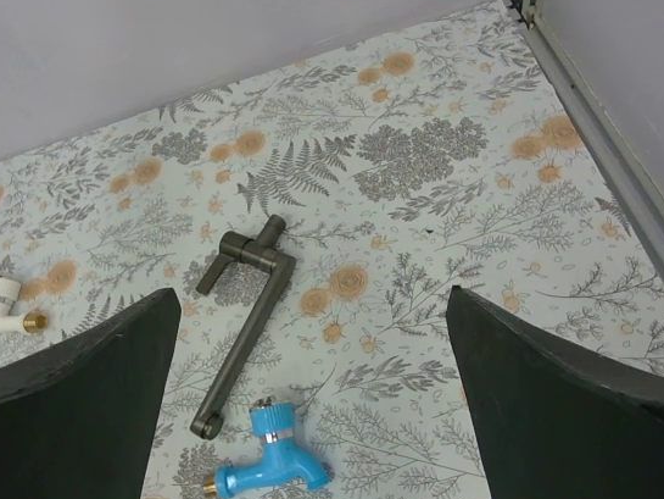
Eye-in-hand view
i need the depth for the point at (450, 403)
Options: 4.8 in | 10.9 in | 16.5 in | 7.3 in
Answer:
16.5 in
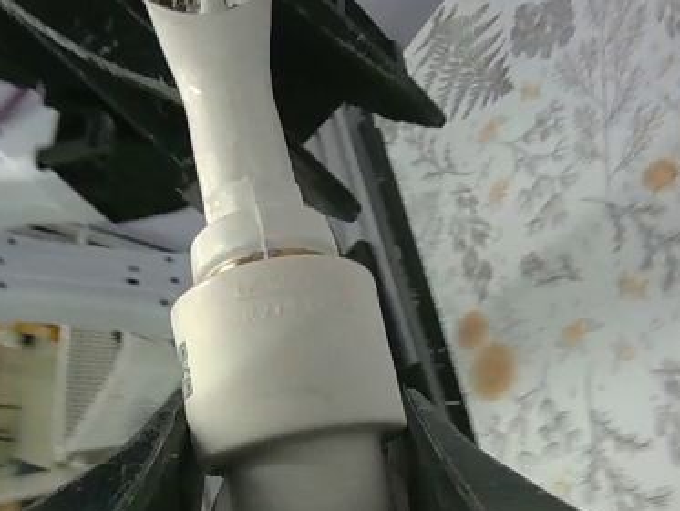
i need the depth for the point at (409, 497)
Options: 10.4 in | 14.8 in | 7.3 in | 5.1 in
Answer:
5.1 in
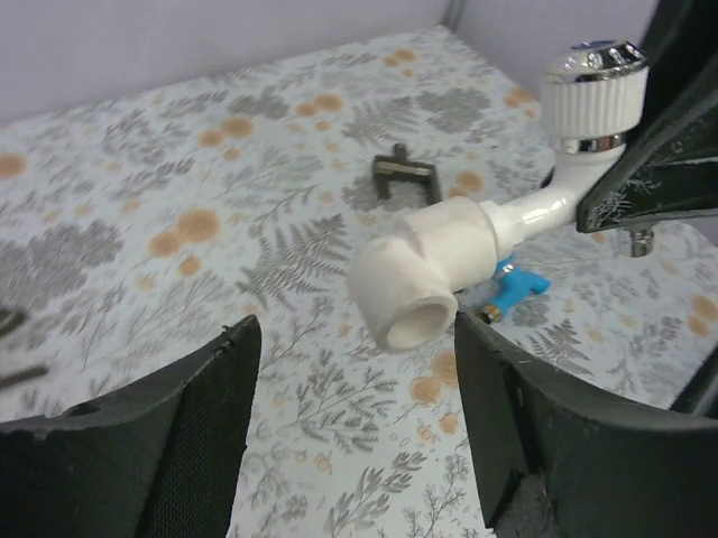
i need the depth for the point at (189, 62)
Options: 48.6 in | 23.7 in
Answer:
23.7 in
